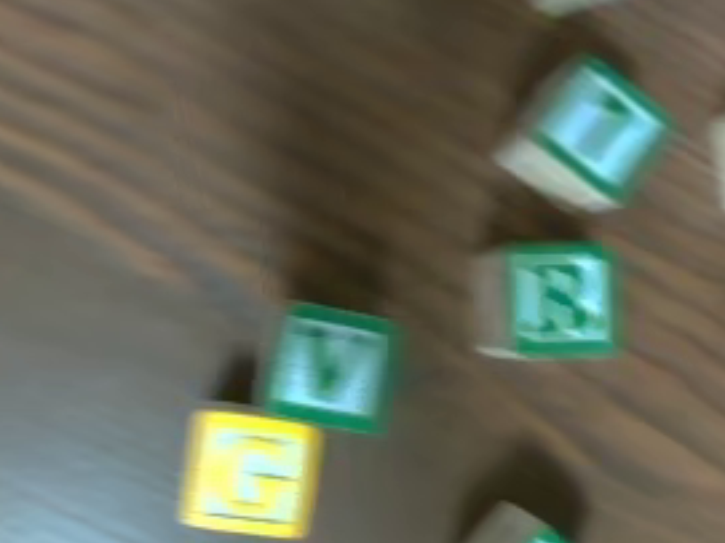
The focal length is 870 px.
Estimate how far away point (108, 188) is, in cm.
24.8
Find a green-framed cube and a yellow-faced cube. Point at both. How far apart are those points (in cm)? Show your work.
Green-framed cube: at (579, 148), depth ≈ 23.6 cm
Yellow-faced cube: at (252, 466), depth ≈ 22.5 cm
Offset across the image ≈ 12.2 cm
Depth offset = 23.6 - 22.5 = 1.1 cm
Total distance = √(offset across the image² + depth offset²) = √(12.2² + 1.1²) = 12.2 cm
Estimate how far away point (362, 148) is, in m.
0.258
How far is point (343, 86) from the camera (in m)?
0.257
